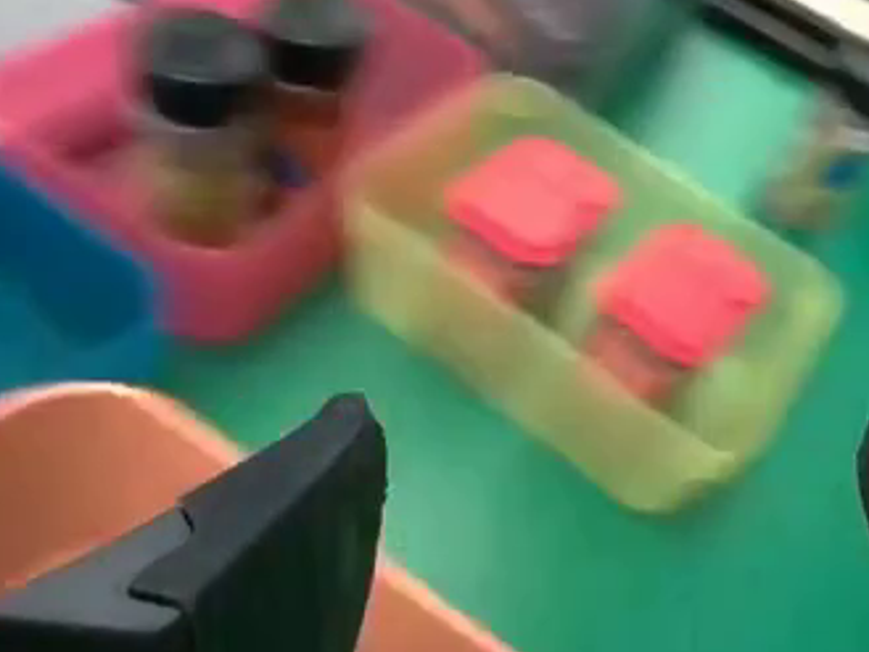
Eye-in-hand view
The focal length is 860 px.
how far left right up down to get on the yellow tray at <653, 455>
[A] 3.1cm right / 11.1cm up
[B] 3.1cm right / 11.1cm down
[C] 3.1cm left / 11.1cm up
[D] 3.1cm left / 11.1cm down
B

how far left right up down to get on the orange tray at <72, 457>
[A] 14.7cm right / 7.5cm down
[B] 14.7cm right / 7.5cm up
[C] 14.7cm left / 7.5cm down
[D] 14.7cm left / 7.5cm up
C

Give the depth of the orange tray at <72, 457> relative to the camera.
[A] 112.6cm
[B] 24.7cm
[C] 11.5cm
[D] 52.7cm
B

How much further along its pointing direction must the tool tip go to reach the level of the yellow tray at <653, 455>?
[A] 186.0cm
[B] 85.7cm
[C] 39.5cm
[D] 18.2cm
D

